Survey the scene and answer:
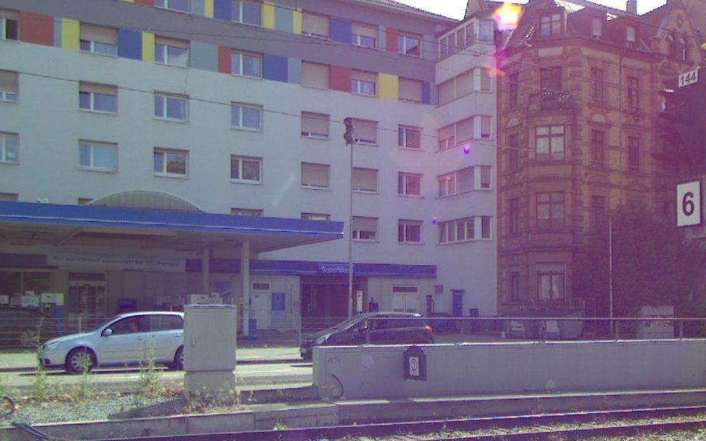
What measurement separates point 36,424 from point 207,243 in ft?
104

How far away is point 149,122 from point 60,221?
38.0ft

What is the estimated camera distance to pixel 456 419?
11898 millimetres

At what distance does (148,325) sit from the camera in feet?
63.9

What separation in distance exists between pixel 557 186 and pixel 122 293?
76.2 ft

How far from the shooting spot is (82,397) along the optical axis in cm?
1090

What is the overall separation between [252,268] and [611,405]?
30.9m

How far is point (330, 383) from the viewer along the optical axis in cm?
1267

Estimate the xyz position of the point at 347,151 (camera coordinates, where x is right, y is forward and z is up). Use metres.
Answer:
(-0.24, 45.82, 3.86)

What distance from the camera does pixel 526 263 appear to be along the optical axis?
40.9 meters

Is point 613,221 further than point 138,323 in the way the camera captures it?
Yes

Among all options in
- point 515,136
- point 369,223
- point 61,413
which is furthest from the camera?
point 369,223

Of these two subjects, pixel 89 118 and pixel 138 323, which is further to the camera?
pixel 89 118

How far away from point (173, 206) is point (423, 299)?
18.5 meters

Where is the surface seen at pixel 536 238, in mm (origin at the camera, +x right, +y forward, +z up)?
(9931, 40708, -908)

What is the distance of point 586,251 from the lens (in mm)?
36595

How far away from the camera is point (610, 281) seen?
35.2 m

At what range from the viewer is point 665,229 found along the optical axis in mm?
37218

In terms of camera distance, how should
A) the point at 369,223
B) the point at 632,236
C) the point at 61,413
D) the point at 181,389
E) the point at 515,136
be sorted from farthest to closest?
the point at 369,223, the point at 515,136, the point at 632,236, the point at 181,389, the point at 61,413

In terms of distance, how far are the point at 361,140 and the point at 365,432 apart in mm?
36236

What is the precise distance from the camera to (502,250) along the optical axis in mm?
43637

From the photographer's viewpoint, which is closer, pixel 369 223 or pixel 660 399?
pixel 660 399

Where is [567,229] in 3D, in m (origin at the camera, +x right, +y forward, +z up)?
(11.47, 40.42, -0.42)
